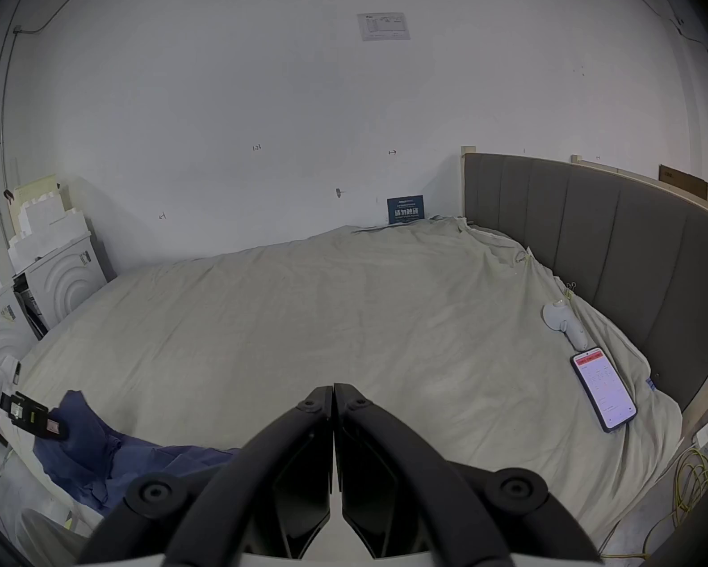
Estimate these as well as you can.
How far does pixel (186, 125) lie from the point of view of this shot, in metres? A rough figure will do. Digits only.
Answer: 0.91
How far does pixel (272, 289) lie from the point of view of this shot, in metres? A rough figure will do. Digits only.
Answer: 0.72
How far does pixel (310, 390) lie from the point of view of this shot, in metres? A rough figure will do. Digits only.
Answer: 0.40
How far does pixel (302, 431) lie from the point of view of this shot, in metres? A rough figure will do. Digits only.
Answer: 0.07
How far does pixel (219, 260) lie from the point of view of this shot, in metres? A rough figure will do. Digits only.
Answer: 1.04
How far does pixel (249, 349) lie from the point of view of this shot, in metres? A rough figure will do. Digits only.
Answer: 0.50
